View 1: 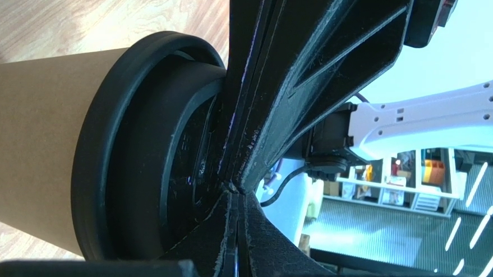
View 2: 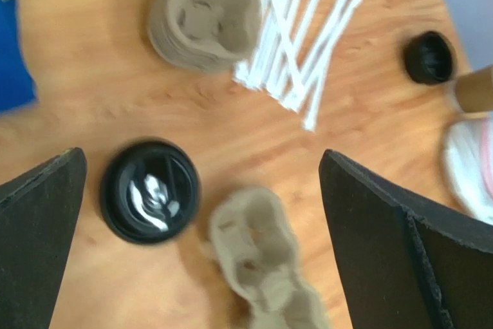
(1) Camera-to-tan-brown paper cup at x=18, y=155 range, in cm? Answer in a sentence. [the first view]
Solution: The tan-brown paper cup at x=18, y=155 appears at a camera distance of 10.7 centimeters.
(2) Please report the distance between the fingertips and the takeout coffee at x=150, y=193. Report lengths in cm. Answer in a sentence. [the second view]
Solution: The distance separating the takeout coffee at x=150, y=193 from the fingertips is 19.4 centimeters.
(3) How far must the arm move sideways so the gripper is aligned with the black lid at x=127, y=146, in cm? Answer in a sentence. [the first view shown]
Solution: The side-to-side move that centers the gripper on the black lid at x=127, y=146 is 2.9 centimeters left.
